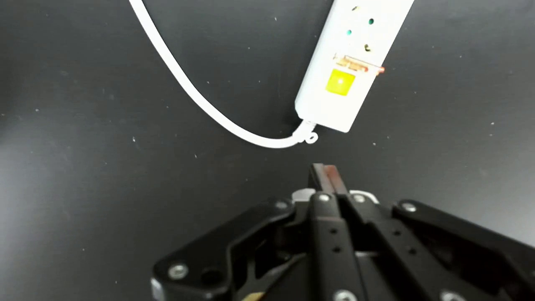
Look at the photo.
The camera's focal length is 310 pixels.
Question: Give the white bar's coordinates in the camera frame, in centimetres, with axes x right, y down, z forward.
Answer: (5.3, -4.0, 27.1)

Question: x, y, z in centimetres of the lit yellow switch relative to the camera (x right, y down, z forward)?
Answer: (6.1, -5.9, 26.1)

